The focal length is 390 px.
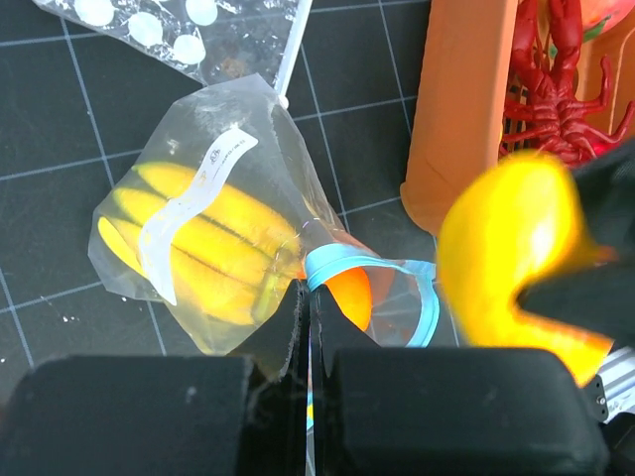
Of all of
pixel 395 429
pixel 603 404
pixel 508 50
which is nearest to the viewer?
pixel 395 429

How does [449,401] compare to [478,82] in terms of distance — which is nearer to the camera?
[449,401]

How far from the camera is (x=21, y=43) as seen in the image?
327 millimetres

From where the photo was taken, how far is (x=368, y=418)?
31mm

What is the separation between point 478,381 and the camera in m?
0.032

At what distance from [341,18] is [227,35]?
0.128 m

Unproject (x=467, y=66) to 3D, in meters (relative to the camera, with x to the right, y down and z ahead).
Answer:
(0.127, -0.147, 0.328)

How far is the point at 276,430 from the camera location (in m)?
0.054

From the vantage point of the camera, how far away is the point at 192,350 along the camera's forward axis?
0.377 meters

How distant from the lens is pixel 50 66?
1.096ft

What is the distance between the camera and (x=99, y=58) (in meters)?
0.346

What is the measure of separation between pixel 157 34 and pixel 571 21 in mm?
437

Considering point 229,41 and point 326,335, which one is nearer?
point 326,335

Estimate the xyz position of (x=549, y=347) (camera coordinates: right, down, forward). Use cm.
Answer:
(8.4, 3.9, 14.0)

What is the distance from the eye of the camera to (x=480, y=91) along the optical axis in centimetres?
30.1

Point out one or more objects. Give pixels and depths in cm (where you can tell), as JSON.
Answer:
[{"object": "red toy", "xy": [556, 89], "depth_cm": 42.1}, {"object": "blue zip strip", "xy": [427, 307]}]

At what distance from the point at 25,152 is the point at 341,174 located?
29.2 centimetres

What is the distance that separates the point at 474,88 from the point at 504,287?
23.1 cm
